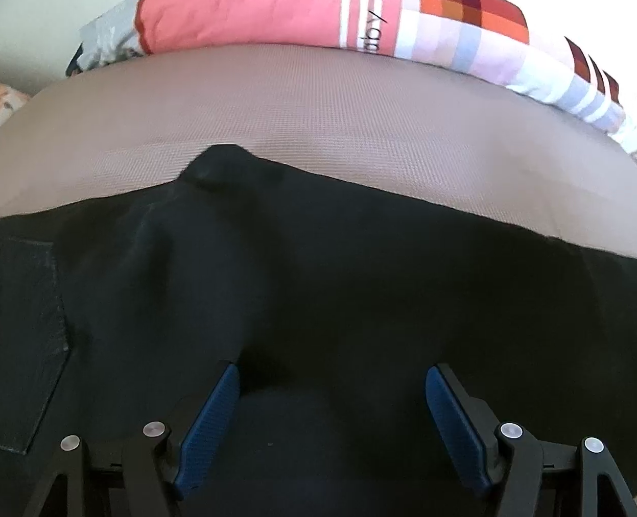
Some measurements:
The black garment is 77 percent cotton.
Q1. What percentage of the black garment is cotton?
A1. The black garment is 77 percent cotton.

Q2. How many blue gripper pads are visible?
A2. Two

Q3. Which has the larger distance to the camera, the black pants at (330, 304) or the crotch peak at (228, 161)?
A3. The crotch peak

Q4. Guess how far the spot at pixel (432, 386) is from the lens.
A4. Around 0.101 m

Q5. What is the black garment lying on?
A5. A padded, greyish-beige fabric surface

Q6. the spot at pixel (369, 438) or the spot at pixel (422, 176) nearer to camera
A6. The spot at pixel (369, 438)

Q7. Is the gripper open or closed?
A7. Open

